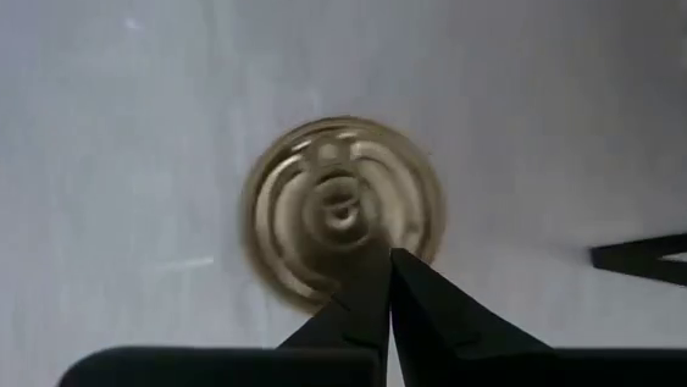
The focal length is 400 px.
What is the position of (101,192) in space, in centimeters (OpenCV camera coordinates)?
(-12.7, -0.1, 21.1)

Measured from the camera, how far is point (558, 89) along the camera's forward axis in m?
0.223

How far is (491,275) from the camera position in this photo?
0.712 feet

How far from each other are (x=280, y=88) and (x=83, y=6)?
0.369ft

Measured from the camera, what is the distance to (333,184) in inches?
6.97

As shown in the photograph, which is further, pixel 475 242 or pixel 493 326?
pixel 475 242

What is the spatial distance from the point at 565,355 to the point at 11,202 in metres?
0.260

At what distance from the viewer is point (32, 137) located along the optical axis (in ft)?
0.690

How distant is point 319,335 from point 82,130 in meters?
0.209

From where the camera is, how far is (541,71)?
8.79 inches

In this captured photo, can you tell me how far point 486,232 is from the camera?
218mm

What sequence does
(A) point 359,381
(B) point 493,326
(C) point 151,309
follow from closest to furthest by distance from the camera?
(A) point 359,381, (B) point 493,326, (C) point 151,309

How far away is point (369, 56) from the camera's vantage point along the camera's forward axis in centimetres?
21.9

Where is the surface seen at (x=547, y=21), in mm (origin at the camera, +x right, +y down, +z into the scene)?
(118, -99, 225)

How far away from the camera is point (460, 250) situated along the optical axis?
8.54 inches

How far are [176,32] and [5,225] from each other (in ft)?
0.442

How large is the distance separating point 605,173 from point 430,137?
105 millimetres

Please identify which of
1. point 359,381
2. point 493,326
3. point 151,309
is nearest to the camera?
point 359,381

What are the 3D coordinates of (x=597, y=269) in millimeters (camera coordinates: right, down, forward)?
(146, 43, 220)

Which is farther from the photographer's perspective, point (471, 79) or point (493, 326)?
point (471, 79)

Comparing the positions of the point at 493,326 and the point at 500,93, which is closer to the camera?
the point at 493,326

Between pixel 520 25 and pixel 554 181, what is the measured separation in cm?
9.2

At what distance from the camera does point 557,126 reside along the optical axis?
0.729 feet
